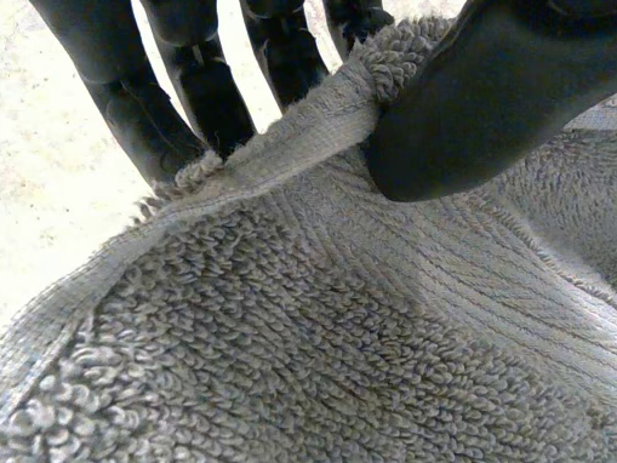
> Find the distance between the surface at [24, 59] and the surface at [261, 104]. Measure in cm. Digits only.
25.1
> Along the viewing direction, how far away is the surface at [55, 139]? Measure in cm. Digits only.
52.6
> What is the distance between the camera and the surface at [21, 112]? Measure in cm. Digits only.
51.5
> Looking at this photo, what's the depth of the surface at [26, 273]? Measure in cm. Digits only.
54.3
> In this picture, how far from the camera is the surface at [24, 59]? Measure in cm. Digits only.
50.8
